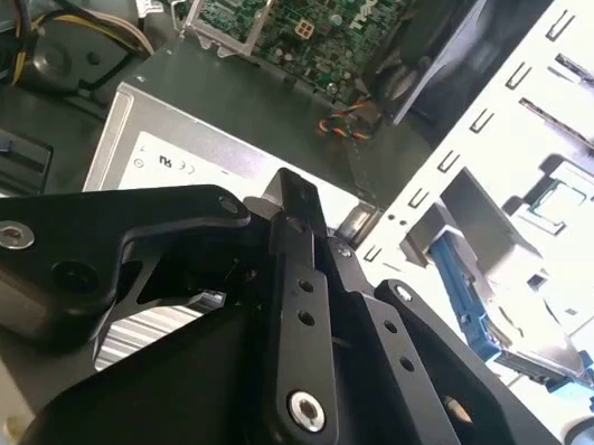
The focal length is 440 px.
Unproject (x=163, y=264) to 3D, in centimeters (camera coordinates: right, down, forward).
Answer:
(-3.0, 0.9, 9.9)

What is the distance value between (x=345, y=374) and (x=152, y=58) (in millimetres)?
209

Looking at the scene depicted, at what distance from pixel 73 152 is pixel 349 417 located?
30.8 cm

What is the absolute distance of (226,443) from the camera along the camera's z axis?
6.1cm

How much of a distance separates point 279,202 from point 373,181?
0.404 ft

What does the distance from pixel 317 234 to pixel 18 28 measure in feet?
0.872

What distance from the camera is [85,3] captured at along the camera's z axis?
31.0 centimetres

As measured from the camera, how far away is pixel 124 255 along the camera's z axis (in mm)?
84

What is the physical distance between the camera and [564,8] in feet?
0.555

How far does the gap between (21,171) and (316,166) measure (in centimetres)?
15.1

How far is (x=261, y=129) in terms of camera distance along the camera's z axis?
0.774 feet

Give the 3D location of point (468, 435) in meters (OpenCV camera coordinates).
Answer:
(0.033, 0.041, 0.087)

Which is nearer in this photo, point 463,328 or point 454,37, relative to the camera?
point 454,37

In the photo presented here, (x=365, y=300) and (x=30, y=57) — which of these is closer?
(x=365, y=300)

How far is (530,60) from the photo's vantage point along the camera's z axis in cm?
17.9

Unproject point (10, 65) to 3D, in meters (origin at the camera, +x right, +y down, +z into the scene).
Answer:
(-0.196, -0.107, 0.287)

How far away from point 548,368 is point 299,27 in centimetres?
29.3

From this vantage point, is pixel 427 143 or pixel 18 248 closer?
pixel 18 248

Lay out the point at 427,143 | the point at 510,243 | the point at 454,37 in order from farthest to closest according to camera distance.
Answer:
1. the point at 510,243
2. the point at 427,143
3. the point at 454,37

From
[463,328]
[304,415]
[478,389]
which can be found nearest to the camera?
[304,415]

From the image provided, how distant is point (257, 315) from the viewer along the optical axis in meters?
0.087

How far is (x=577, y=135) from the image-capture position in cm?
36.8

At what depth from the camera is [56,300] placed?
6.3cm
